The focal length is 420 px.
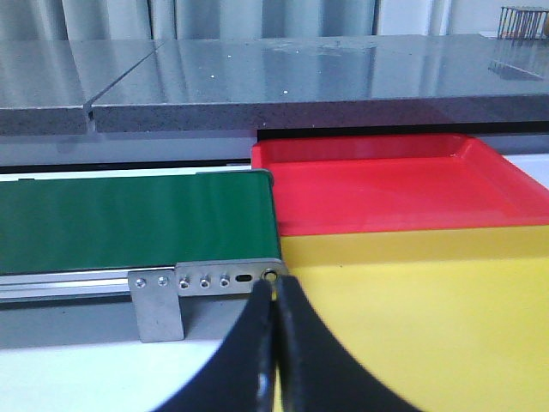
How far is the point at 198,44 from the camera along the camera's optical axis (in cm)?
103.3

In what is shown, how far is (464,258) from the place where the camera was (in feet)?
1.341

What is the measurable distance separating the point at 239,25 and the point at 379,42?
0.390m

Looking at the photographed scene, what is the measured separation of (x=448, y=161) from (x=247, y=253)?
413 mm

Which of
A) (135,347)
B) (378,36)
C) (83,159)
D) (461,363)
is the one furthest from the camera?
(378,36)

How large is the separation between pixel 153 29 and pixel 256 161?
2.497 ft

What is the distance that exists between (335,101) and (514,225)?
270 millimetres

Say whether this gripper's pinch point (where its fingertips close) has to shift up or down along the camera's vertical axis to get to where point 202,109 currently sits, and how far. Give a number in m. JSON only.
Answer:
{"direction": "up", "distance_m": 0.149}

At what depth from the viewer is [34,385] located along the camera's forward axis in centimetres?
29.8

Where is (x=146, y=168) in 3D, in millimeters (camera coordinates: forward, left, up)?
(629, 186, 41)

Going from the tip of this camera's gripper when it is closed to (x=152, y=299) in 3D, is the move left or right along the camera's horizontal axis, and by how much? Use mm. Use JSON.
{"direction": "left", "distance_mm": 90}

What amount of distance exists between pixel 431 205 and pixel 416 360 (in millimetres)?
240

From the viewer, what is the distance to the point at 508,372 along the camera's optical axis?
297mm

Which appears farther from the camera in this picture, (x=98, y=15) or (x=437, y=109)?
(x=98, y=15)

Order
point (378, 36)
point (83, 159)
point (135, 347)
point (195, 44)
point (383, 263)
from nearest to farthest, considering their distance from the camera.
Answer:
point (135, 347) < point (383, 263) < point (83, 159) < point (195, 44) < point (378, 36)

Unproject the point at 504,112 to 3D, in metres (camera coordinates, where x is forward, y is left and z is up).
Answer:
(0.593, -0.324, 0.116)

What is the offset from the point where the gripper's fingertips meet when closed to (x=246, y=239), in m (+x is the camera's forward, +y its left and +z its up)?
(0.212, 0.023, -0.002)

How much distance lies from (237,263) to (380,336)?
12.7 cm

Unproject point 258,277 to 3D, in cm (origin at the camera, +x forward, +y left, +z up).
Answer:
(30.8, 1.0, -5.9)

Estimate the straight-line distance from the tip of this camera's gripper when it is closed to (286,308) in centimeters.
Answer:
2.4

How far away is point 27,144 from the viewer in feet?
1.957

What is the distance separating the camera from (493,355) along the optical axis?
0.310 metres

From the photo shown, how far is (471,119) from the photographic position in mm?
596

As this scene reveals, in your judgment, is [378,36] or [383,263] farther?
[378,36]

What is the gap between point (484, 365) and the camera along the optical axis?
0.995ft

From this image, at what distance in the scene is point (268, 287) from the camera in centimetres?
10.7

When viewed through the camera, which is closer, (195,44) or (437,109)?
(437,109)
